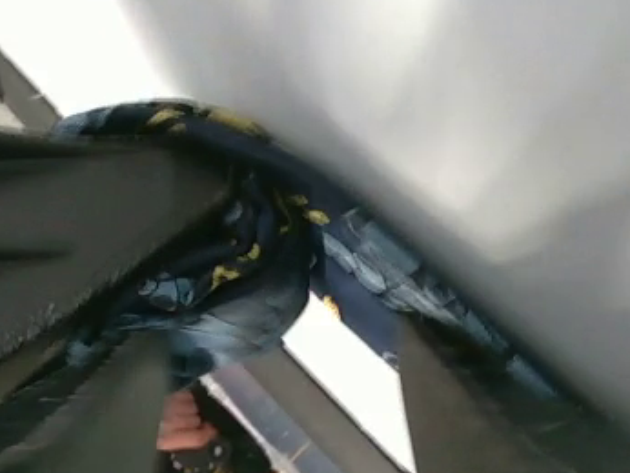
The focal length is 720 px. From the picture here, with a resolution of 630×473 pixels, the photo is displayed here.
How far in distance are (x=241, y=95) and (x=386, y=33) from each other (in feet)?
0.20

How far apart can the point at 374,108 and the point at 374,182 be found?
0.065 ft

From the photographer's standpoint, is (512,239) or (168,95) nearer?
(512,239)

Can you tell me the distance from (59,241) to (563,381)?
0.10 metres

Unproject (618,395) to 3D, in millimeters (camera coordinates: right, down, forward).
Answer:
(48, 25, 115)

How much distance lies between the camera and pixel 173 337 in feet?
0.46

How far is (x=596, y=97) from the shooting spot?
0.08 metres

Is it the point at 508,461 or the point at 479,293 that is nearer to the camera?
the point at 508,461

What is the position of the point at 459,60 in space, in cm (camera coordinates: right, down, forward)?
(1.8, -2.3, 9.1)

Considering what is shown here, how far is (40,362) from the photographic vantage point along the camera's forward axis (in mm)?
130

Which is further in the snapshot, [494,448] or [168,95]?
[168,95]

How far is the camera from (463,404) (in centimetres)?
10.2

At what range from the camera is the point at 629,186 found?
0.08 meters

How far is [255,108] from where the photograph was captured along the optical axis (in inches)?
6.02

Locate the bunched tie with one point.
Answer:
(228, 266)

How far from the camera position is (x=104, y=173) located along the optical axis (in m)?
0.14

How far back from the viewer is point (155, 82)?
0.20m
